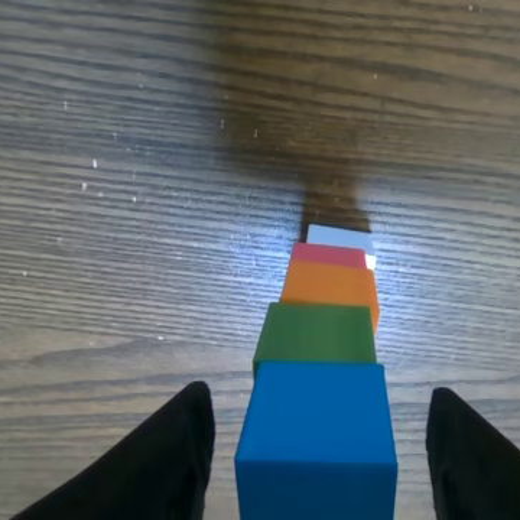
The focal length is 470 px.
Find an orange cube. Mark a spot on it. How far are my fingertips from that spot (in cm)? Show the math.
Where the fingertips would meet: at (320, 410), depth ≈ 9.9 cm
Orange cube: at (331, 283), depth ≈ 13.1 cm
Ahead = object depth - fingertip depth = 13.1 - 9.9 = 3.2 cm
Right of the fingertips ≈ 0.3 cm
Down from the fingertips ≈ -2.5 cm
Total distance = √(ahead² + right² + down²) = √(3.2² + 0.3² + (-2.5)²) = 4.1 cm
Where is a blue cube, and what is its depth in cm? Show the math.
Location: (315, 461)
Opposite edges: (240, 440), (392, 440)
Size in the image = 392 - 240 = 152 px
Real size ≈ 2.4 cm
Distance = focal length × real size / size in the image = 470 × 2.4 / 152 = 7.4 cm
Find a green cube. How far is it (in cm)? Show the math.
Location: (312, 332)
Opposite edges: (261, 338), (371, 328)
Size in the image = √((371 - 261)² + (338 - 328)²) = 110 px
Real size ≈ 2.5 cm
Distance = focal length × real size / size in the image = 470 × 2.5 / 110 = 10.7 cm
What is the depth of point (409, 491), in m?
0.247
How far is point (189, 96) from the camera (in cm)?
17.6
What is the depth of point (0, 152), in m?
0.186
